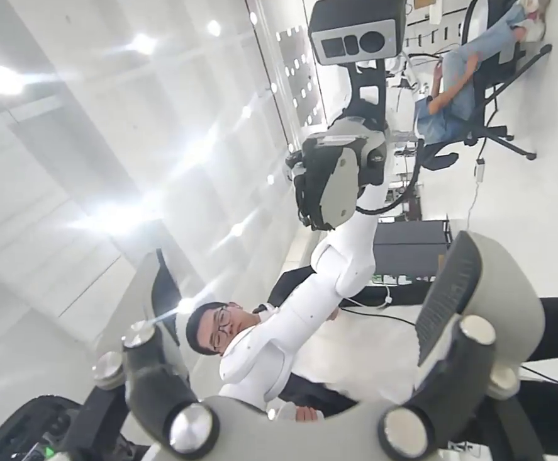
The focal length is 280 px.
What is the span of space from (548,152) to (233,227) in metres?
4.46

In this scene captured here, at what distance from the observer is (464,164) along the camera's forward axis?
3508 mm

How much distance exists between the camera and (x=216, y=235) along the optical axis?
5034mm

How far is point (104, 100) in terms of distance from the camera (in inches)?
150.69

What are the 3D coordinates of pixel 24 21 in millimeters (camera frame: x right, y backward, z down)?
(-2805, -3363, -2320)

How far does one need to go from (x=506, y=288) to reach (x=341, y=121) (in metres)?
0.24

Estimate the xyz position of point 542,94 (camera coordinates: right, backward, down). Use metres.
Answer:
(1.698, -1.664, -0.874)

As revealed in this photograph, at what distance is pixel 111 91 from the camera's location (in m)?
3.88

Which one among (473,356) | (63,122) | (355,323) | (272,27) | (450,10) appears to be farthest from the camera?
(272,27)

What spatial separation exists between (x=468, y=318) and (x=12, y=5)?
5000mm

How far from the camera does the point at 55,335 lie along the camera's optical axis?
11.780ft

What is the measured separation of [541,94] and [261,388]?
237.8cm

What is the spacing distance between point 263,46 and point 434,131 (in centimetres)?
500.6

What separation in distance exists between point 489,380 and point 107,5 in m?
5.38

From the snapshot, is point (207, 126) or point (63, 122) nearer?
point (63, 122)

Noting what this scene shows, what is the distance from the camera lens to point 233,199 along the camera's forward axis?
5.29 meters

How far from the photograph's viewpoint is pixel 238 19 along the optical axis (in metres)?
5.35

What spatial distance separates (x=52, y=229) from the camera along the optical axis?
11.506ft

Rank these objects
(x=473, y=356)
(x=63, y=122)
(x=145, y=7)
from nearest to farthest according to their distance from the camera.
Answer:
(x=473, y=356), (x=63, y=122), (x=145, y=7)

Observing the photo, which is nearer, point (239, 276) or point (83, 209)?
point (83, 209)

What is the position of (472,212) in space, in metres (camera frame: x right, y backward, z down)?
(2.405, -3.255, -0.219)

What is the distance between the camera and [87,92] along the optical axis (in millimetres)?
3725

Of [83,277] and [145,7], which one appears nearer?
[83,277]
